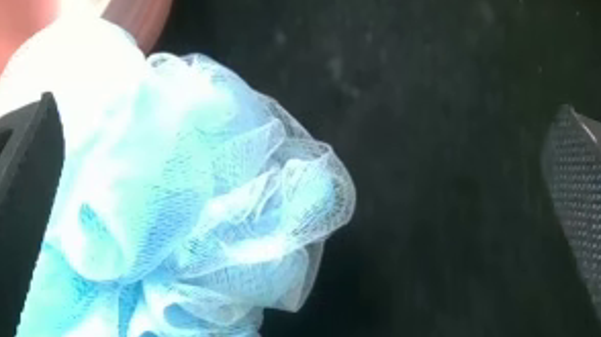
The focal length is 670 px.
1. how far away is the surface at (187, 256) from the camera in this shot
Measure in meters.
0.201m.
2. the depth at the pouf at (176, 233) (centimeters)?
20.0cm.
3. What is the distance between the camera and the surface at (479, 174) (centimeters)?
25.1cm.
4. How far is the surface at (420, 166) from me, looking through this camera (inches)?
10.2in.
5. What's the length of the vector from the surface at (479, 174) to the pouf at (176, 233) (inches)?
4.6in.
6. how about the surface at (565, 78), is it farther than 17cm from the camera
Yep.
